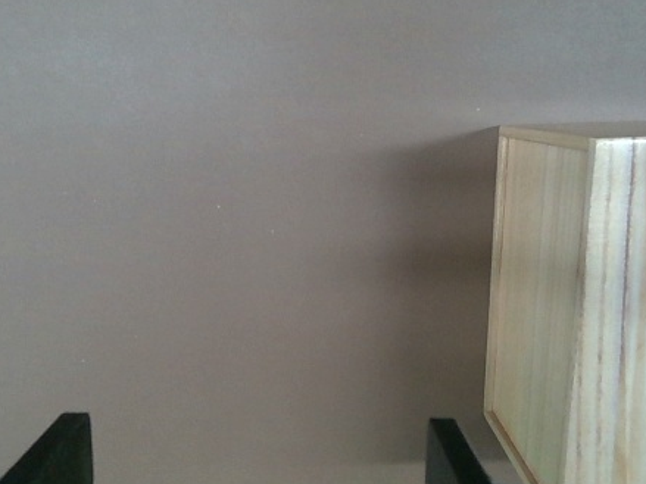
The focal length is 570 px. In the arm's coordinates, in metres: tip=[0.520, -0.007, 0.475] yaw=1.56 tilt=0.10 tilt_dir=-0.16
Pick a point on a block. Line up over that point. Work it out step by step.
Block: at (623, 390)
Spot straight below the gripper: (293, 211)
Offset right in the image: about 0.267 m
Offset up in the image: about -0.119 m
Image right, in the arm's axes = (cos(yaw), sin(yaw)) = (cos(1.56), sin(1.56)) = (0.011, 1.000)
Image up, in the arm's axes = (-sin(yaw), cos(yaw)) = (-1.000, 0.011)
Move = offset right * image right + offset up * image up = 0.267 * (0.011, 1.000) + (-0.119) * (-1.000, 0.011) = (0.122, 0.266) m
Target = tip + move = (0.520, -0.007) + (0.122, 0.266) = (0.642, 0.259) m
Length of the move = sqrt(0.122^2 + 0.266^2) = 0.293 m
Lined up before moving (within 0.02 m)? 0.293 >= 0.02, so no
